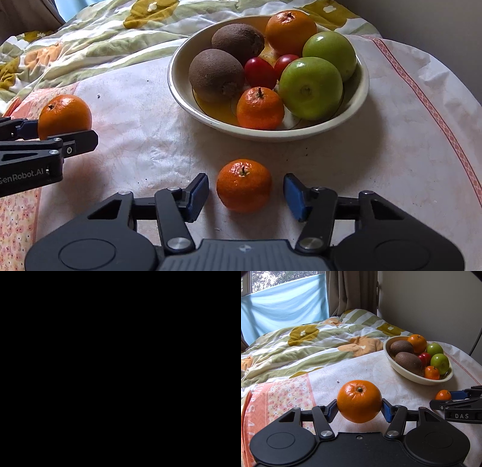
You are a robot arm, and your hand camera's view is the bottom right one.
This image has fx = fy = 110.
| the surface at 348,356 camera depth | 562 mm |
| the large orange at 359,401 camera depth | 113 mm |
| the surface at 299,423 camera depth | 68 mm |
